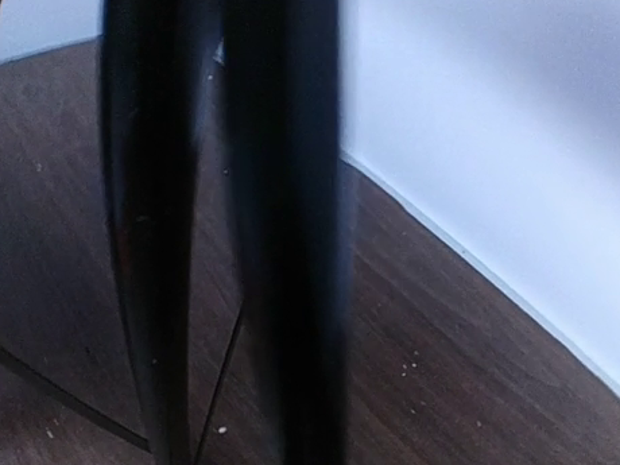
1. Is the spot at 446,151 more in the foreground than the spot at 80,361?
1. Yes
2. No
2
2. Which is farther away in this picture, the spot at 577,123 or the spot at 551,320?
1. the spot at 577,123
2. the spot at 551,320
2
3. What depth does the camera see the spot at 202,281 at?
1. 13.8 inches
2. 6.7 inches
3. 3.3 inches
4. 1.6 inches
1
4. The spot at 357,400 is less than 7 inches from camera, true?
1. No
2. Yes
1
5. The spot at 421,445 — depth?
1. 6.4 inches
2. 35.4 inches
3. 20.1 inches
4. 11.4 inches
4
6. Determine the distance from the spot at 357,400 to the spot at 202,281.
1. 17.6 inches
2. 3.4 inches
3. 5.8 inches
4. 10.1 inches
3
